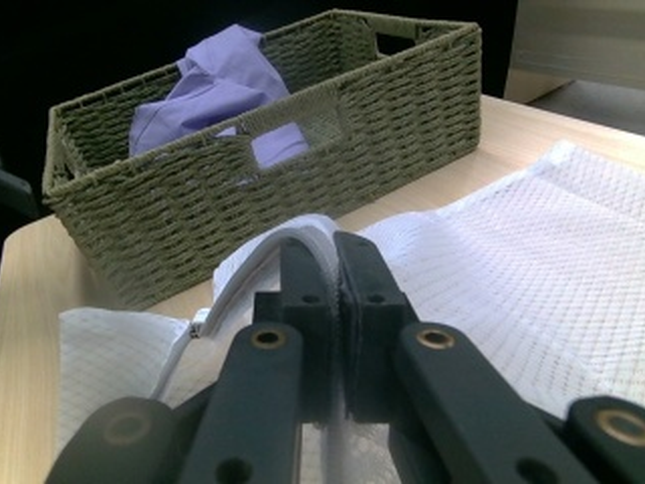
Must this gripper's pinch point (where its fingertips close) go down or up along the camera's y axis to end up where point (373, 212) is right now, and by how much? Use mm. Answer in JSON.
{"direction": "up", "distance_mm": 33}

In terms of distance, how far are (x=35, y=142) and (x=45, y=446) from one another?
0.863 m

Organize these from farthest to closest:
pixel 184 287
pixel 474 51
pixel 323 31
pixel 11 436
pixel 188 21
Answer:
pixel 188 21
pixel 323 31
pixel 474 51
pixel 184 287
pixel 11 436

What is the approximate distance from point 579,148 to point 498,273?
0.173 metres

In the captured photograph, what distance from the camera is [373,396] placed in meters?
0.080

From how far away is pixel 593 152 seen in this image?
16.10 inches

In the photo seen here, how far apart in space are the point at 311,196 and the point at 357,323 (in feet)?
1.011

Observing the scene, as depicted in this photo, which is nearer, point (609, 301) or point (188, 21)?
point (609, 301)

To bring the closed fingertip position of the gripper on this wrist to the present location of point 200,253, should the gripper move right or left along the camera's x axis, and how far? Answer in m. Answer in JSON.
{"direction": "left", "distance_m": 0.100}

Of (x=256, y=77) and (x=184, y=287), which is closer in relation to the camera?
(x=184, y=287)

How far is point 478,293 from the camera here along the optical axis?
300mm

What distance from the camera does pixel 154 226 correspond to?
1.080 ft

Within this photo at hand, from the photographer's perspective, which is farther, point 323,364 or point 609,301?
point 609,301

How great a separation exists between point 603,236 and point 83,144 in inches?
20.51

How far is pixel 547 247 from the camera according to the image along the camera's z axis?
32.6cm

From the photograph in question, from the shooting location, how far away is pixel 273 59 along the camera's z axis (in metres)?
0.570

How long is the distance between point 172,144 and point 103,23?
739 millimetres

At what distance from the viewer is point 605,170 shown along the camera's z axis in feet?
1.234

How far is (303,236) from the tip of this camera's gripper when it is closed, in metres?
0.009

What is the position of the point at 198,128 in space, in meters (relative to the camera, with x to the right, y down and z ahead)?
(-0.133, -0.122, 0.457)

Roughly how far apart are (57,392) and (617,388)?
13.76 inches

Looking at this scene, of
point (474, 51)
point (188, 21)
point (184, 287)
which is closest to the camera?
point (184, 287)

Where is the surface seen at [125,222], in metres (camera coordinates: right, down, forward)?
(-0.148, -0.014, 0.317)

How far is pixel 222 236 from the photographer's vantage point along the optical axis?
359 millimetres

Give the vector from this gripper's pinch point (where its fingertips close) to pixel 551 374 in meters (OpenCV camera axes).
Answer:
(0.124, 0.065, 0.136)

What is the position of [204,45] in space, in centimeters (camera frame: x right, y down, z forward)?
(-13.9, -23.0, 50.1)

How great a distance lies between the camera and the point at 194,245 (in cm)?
35.0
